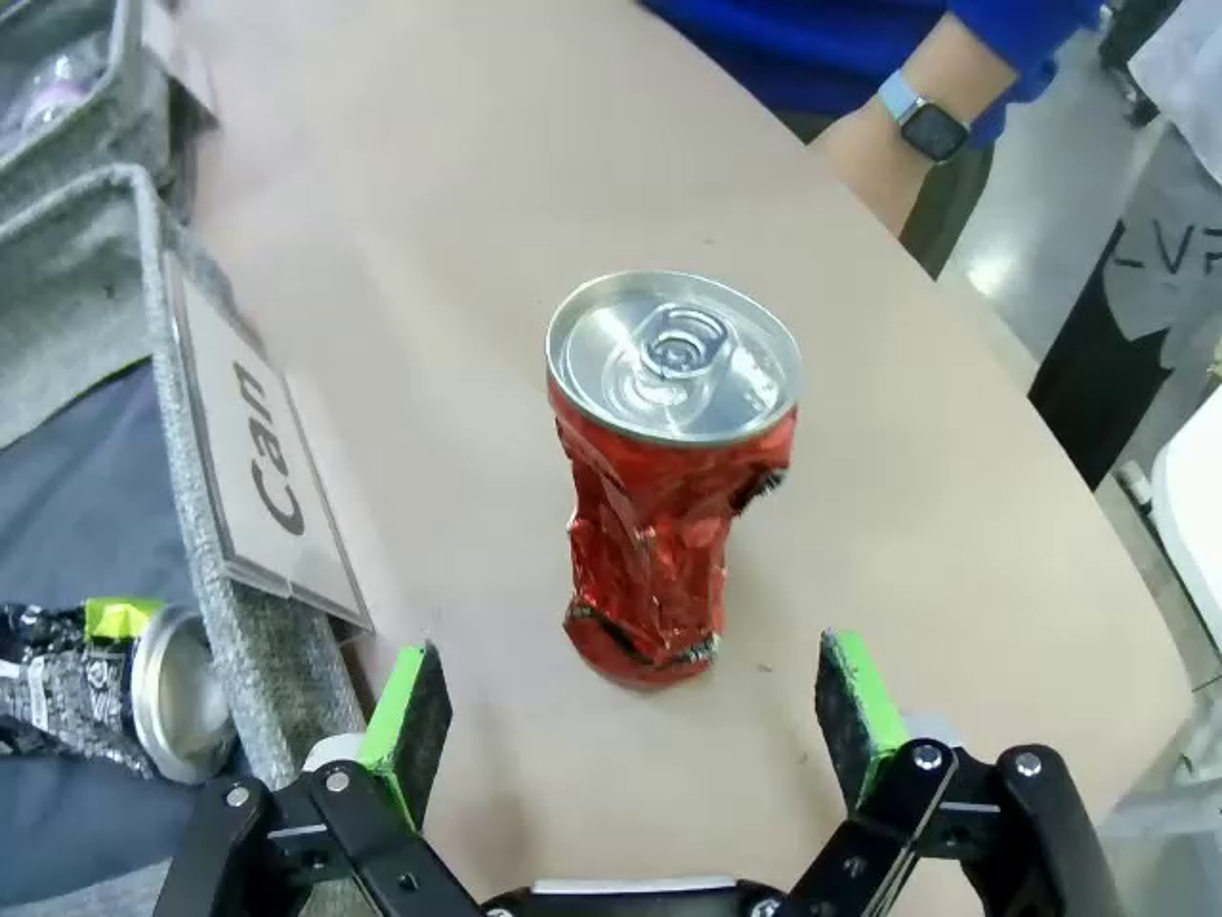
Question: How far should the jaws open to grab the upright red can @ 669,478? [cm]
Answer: Approx. 4.7 cm.

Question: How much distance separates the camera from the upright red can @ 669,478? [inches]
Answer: Approx. 4.9 in.

